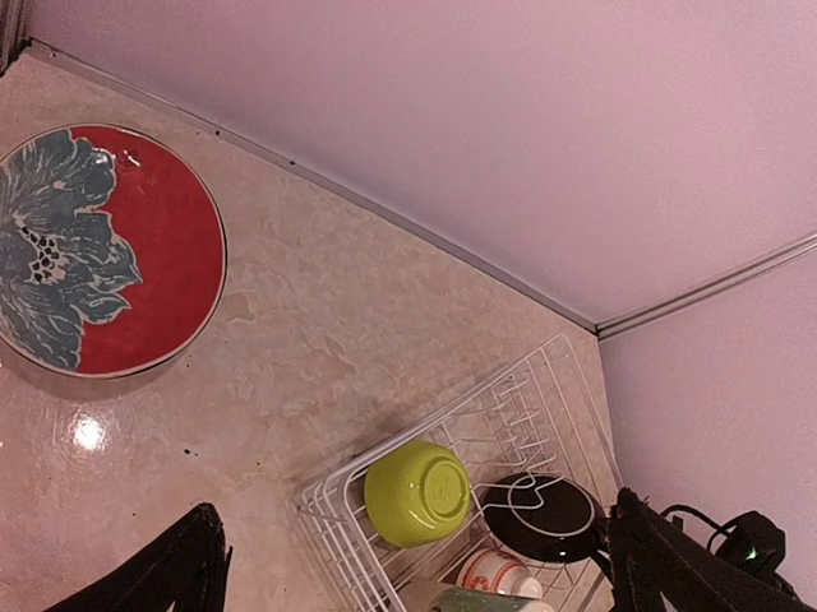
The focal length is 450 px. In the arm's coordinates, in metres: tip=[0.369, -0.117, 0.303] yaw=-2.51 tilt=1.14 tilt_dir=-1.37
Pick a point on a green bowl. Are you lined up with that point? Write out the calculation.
Green bowl: pixel (415, 490)
Spot straight below the gripper: (159, 517)
Gap right in the image ≈ 0.202 m
Gap up in the image ≈ 0.042 m
Image right, in the arm's axes = (cos(yaw), sin(yaw)) = (cos(-2.51), sin(-2.51)) = (-0.807, -0.590)
Image up, in the arm's axes = (-sin(yaw), cos(yaw)) = (0.590, -0.807)
Move = gap right × image right + gap up × image up = 0.202 × (-0.807, -0.590) + 0.042 × (0.590, -0.807) = (-0.138, -0.153) m
Goal = tip + move = (0.369, -0.117) + (-0.138, -0.153) = (0.231, -0.270) m
Length of the move = √((-0.138)² + (-0.153)²) = 0.206 m
Lined up (within 0.02 m)? 0.206 ≥ 0.02, so no
